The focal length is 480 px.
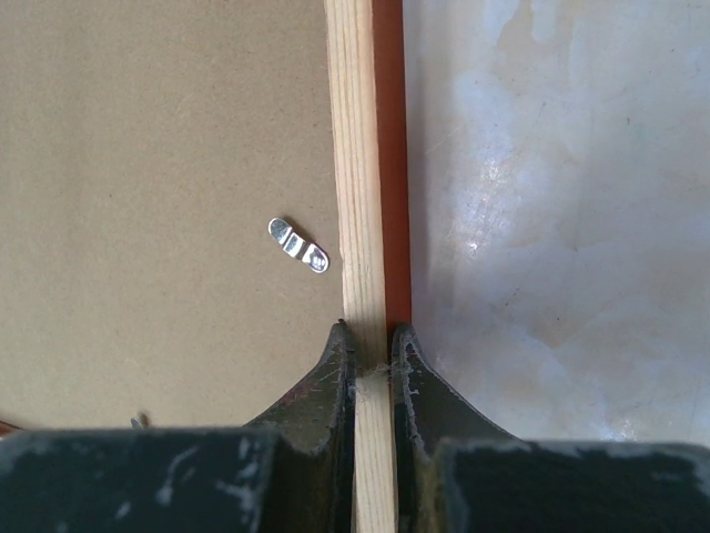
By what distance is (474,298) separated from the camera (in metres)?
0.14

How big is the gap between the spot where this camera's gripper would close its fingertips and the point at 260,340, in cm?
6.0

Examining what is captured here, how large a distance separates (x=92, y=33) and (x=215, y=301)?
0.11m

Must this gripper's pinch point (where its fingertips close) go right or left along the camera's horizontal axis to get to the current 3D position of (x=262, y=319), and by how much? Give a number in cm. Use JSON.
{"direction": "left", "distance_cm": 4.3}

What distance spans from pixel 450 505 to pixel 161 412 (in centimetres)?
22.5

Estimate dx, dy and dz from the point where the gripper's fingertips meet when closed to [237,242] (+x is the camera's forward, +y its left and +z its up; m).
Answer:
(0.033, 0.051, 0.030)

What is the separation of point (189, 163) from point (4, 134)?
0.370ft

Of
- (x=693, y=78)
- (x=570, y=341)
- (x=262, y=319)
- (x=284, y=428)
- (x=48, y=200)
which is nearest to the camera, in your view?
(x=284, y=428)

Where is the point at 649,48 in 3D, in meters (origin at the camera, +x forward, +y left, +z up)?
(0.105, -0.068, 0.051)

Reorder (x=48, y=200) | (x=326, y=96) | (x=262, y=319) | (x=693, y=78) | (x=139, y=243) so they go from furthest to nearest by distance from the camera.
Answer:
(x=48, y=200)
(x=139, y=243)
(x=262, y=319)
(x=326, y=96)
(x=693, y=78)

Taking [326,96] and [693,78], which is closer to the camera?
[693,78]

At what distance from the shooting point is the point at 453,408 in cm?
8.3

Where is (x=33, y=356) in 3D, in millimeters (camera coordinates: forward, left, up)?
(271, 173, -49)

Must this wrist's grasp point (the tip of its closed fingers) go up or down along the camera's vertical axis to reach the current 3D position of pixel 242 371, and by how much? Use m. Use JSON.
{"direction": "down", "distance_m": 0.021}

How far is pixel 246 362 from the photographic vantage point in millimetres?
194

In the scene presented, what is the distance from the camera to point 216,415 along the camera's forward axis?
0.21 metres

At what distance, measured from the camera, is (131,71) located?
0.18 m

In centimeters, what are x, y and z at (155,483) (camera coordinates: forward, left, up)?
(3.2, 1.3, -1.4)

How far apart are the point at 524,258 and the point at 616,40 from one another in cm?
5.8

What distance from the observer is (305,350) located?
17.7 cm

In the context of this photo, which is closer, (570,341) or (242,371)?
(570,341)

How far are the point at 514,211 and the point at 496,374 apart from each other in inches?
1.97

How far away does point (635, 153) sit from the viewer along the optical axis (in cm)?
11.2

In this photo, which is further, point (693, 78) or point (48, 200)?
point (48, 200)

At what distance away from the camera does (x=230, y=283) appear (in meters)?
0.19

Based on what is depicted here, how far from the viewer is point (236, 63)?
0.16m

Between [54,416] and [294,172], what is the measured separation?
0.22 m
